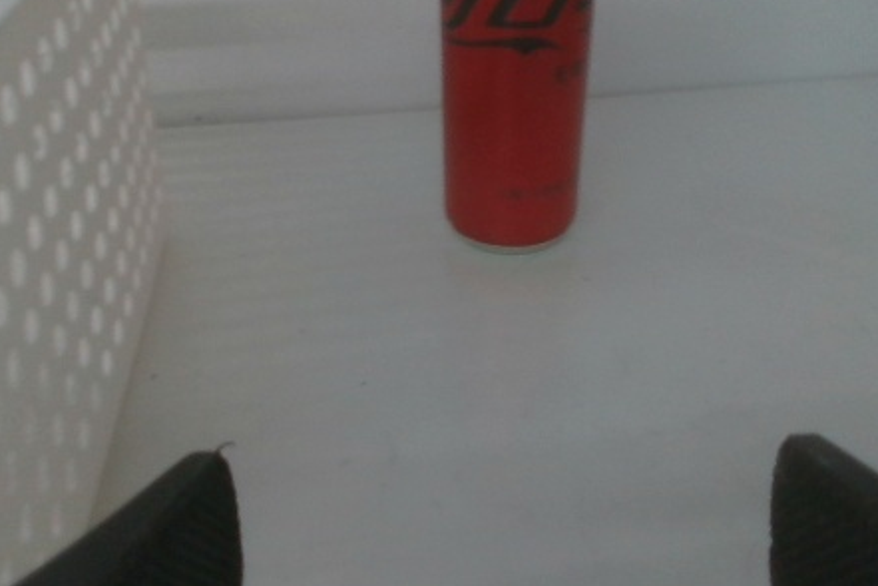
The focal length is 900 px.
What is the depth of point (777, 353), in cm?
31.7
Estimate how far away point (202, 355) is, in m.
0.32
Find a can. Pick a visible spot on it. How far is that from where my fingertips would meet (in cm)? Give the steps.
Where the fingertips would meet: at (509, 502), depth ~ 11.9 cm
Can: at (518, 84), depth ~ 31.6 cm
Ahead = object depth - fingertip depth = 31.6 - 11.9 = 19.7 cm
Right of the fingertips ~ 0.9 cm
Down from the fingertips ~ -9.9 cm
Distance = sqrt(ahead**2 + right**2 + down**2) = sqrt(19.7**2 + 0.9**2 + (-9.9)**2) = 22.1 cm
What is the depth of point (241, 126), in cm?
47.3
